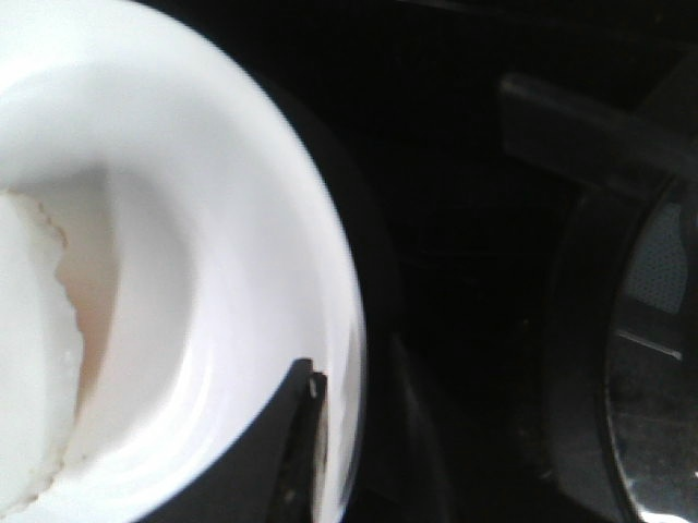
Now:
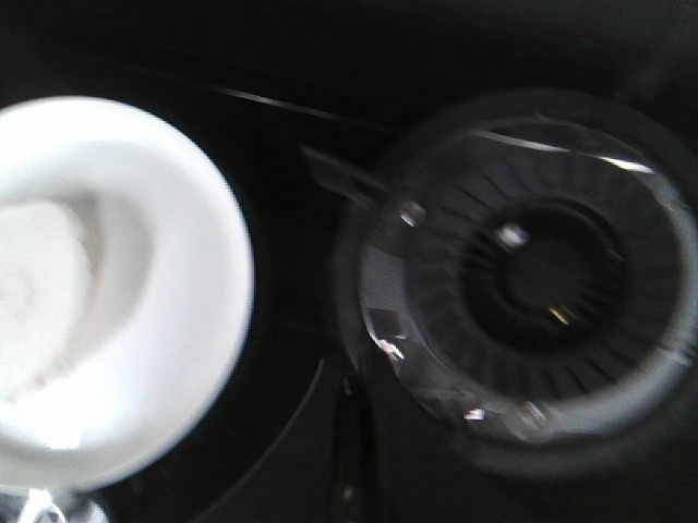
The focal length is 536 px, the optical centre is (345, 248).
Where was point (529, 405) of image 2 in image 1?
out of view
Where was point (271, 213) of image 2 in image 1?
[403, 194]
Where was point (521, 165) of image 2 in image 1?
out of view
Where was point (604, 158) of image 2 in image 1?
out of view
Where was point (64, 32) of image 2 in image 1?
out of view
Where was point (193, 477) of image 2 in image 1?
out of view
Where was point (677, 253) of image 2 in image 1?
out of view
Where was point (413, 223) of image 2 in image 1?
out of view
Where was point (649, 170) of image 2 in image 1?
out of view
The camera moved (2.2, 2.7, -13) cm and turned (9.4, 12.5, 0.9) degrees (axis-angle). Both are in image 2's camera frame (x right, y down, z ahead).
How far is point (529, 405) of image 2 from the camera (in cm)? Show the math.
Same point in image 1: out of view, so can't triangulate
Estimated depth ≈ 23.9 cm
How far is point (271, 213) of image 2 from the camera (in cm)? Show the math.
Same point in image 1: (403, 194)
Lens distortion: small
With the camera's turn undone = (403, 194) rotated by (-9.4, -12.5, -0.9) degrees = (285, 283)
Disparity in y = 283 − 213 = 70 px
Pixels from centre = 283 − 248 = 35 px
Depth = (focal length × move down − pixels from centre × move ahead) ÷ disparity = (536 × 2.7 − 35 × (-13)) ÷ 70 = (1447.2 − (-455)) ÷ 70 = 1902.2 ÷ 70 = 27.2 cm
